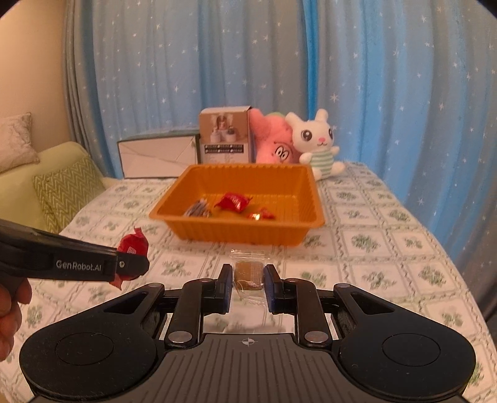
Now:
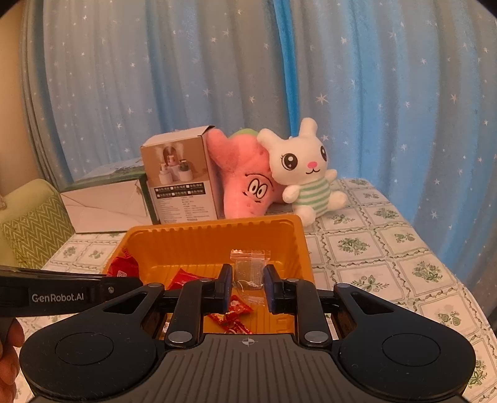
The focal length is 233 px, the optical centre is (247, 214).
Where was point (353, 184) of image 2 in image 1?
[353, 165]
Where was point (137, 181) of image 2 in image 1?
[193, 137]
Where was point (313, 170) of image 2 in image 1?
[322, 144]
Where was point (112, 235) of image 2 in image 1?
[161, 179]
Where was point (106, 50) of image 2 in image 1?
[159, 36]
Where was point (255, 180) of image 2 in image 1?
[281, 147]
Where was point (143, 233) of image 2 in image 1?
[201, 169]
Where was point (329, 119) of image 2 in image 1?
[338, 113]
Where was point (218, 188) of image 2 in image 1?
[253, 149]
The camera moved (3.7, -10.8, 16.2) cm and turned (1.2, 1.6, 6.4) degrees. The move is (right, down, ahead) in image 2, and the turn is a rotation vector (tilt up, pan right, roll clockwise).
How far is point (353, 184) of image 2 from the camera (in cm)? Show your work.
Same point in image 1: (353, 165)
Lens distortion: too large to triangulate
Depth by eye ≈ 55.2 cm
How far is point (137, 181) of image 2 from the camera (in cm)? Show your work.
Same point in image 1: (193, 137)
Lens distortion: too large to triangulate
Depth by eye ≈ 42.2 cm
